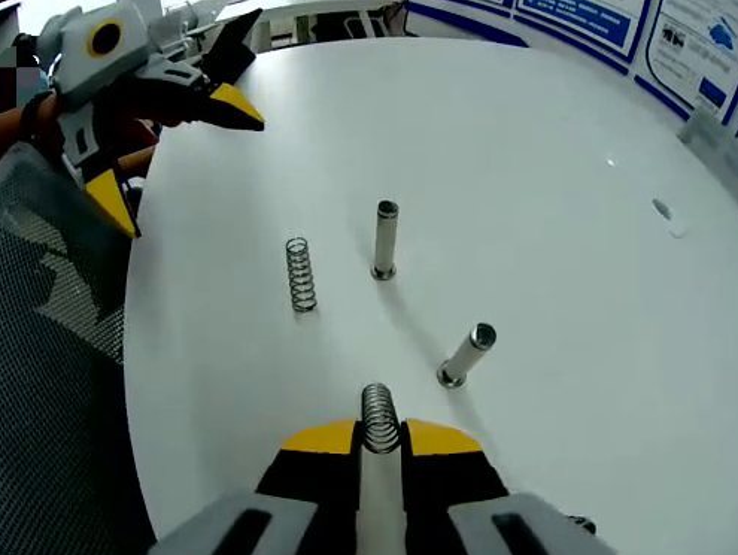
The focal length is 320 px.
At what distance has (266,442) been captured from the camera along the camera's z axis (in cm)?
14.7

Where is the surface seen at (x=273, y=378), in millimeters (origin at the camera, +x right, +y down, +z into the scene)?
(-55, 57, 168)

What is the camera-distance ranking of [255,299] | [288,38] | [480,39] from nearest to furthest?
[255,299] → [480,39] → [288,38]

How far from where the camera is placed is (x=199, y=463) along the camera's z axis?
0.447 ft

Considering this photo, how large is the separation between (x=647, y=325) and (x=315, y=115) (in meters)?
0.407

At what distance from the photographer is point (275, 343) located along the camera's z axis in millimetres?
180

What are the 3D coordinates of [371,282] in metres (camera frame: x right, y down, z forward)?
(0.002, 0.003, 0.206)

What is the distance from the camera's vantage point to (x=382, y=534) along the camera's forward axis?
0.120m

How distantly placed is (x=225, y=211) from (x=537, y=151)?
0.340 meters

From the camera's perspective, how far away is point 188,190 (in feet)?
0.857

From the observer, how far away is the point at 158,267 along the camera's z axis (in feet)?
0.688

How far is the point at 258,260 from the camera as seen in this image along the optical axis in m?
0.215

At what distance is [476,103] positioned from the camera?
14.79 inches

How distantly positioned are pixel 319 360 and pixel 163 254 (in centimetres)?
15.9

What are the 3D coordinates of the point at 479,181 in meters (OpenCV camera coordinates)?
(0.102, -0.089, 0.270)

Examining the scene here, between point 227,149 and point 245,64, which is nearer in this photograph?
point 227,149

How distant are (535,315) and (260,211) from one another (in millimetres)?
224

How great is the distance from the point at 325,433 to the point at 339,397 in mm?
75

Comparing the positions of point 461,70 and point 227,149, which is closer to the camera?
point 227,149

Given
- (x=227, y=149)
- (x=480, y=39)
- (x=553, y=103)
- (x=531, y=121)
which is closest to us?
(x=227, y=149)

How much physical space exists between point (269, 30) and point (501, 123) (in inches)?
90.71

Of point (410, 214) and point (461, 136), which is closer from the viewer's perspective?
point (410, 214)

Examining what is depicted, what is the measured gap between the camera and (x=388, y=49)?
52.1cm
